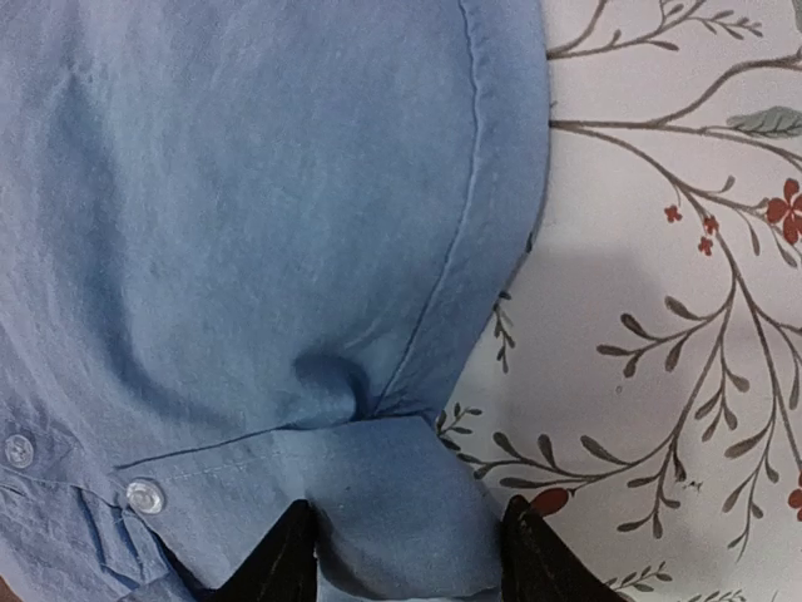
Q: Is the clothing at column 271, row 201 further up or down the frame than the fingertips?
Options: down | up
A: up
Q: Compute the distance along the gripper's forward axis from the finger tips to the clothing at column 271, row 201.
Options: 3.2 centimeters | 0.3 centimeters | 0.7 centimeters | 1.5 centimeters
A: 3.2 centimeters
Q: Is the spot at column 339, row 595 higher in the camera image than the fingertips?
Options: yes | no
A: no
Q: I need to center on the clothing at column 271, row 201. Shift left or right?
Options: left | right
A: left
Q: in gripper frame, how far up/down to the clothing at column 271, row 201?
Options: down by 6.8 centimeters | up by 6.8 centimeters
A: up by 6.8 centimeters
